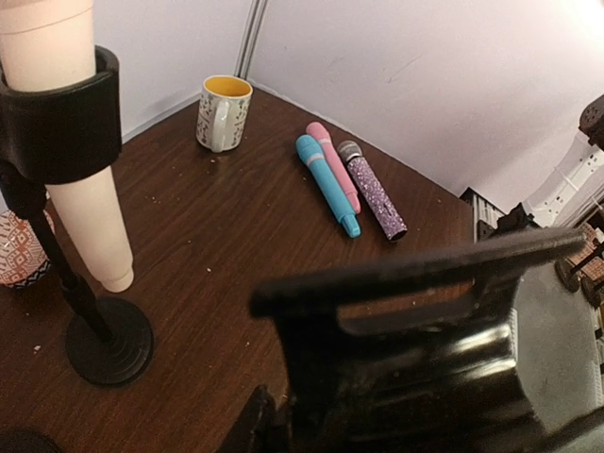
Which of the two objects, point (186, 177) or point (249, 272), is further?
point (186, 177)

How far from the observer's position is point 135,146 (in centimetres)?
50.3

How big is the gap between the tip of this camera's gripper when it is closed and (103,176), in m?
0.123

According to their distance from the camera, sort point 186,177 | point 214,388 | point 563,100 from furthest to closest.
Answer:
1. point 563,100
2. point 186,177
3. point 214,388

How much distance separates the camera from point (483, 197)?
79.3cm

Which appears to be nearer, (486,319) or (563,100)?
(486,319)

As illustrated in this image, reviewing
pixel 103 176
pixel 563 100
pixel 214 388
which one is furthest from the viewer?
pixel 563 100

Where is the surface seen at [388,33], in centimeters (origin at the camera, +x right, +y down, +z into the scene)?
(18.0, -46.9, 61.9)

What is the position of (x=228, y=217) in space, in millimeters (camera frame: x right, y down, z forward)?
(-126, -28, 477)

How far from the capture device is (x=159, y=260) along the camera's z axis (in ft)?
1.289

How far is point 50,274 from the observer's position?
319 mm

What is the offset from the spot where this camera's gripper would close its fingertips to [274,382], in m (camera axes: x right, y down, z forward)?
(-0.044, 0.119, 0.252)

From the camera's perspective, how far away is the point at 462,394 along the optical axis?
6.6 cm

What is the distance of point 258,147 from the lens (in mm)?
604

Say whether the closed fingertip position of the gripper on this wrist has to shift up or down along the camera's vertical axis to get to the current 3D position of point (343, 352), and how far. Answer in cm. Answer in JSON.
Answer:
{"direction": "up", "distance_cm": 2.7}

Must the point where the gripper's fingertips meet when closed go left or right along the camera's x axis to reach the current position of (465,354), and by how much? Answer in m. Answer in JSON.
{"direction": "right", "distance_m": 0.037}

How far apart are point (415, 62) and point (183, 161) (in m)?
0.557

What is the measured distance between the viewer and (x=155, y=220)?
1.401 ft

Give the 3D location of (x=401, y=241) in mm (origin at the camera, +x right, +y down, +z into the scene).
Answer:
(168, 9, 571)

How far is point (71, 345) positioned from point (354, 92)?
2.560 feet

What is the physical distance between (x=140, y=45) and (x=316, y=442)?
2.004 feet

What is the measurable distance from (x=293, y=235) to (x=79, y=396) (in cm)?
37.4

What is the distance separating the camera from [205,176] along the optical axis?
0.511 metres

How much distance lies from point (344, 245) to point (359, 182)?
147 mm

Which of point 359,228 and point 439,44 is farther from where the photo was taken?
point 439,44

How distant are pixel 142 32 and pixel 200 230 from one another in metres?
0.368

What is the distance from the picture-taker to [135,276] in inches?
14.41
